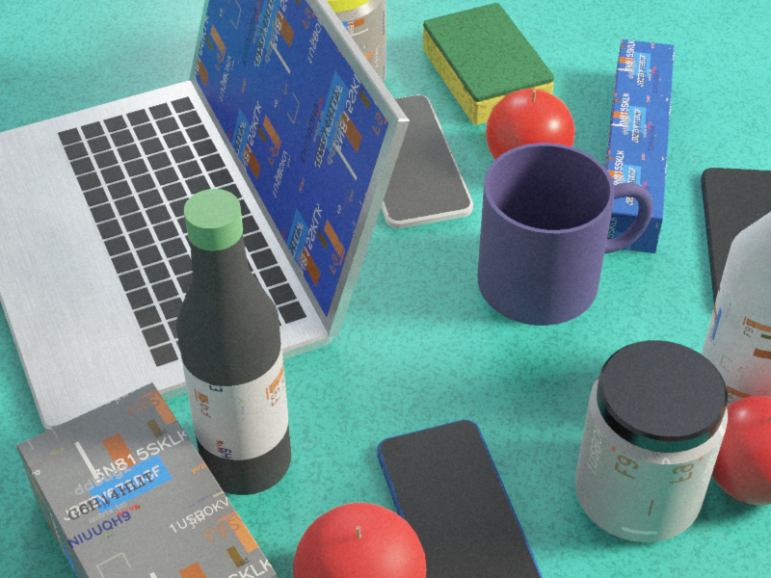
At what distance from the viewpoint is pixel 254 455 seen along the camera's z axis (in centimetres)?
84.2

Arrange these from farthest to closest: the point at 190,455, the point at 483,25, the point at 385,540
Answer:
1. the point at 483,25
2. the point at 190,455
3. the point at 385,540

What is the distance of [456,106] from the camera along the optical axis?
112.8 cm

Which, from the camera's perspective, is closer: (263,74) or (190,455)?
(190,455)

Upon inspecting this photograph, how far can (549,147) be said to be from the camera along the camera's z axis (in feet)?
3.137

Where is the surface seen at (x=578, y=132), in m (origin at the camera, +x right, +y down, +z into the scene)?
(0.158, -0.128, 1.106)

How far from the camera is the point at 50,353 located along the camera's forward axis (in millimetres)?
936

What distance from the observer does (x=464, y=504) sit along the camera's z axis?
2.815ft

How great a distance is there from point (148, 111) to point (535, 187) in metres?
0.334

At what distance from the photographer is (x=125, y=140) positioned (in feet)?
3.547

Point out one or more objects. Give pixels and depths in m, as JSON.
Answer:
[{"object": "laptop", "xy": [134, 176], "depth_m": 1.054}, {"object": "jar", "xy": [651, 440], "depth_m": 0.770}]

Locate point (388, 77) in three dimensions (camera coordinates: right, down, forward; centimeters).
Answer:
(0.3, -18.1, 115.3)

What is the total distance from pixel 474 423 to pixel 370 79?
0.779 feet

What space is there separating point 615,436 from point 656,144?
1.078 feet

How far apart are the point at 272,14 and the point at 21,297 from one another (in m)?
0.272

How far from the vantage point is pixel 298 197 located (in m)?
0.966

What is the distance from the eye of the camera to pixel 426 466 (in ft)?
2.878

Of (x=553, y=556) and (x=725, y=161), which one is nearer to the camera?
(x=553, y=556)
